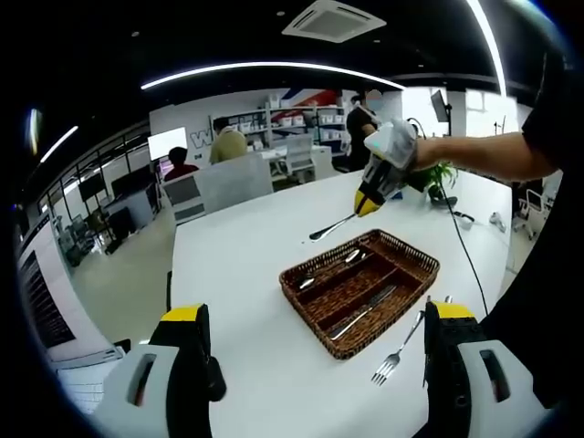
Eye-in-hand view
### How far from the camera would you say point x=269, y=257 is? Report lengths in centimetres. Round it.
59

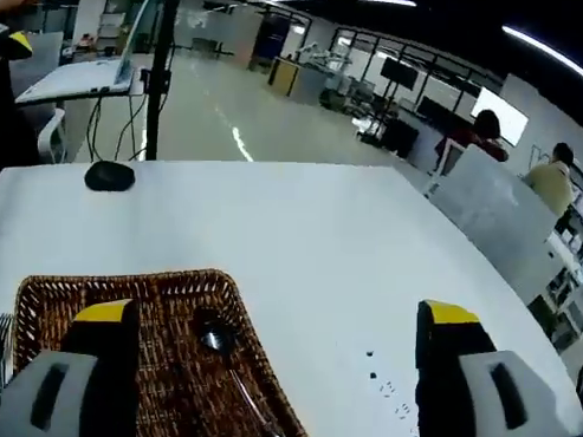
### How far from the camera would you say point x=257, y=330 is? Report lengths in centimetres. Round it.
28

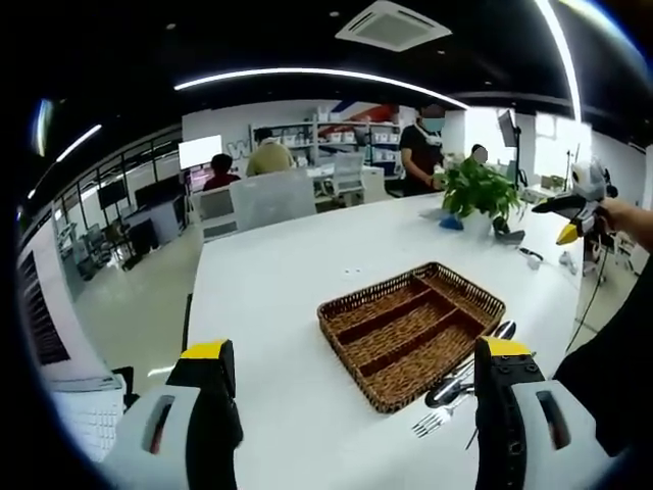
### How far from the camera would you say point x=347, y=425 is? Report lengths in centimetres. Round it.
24

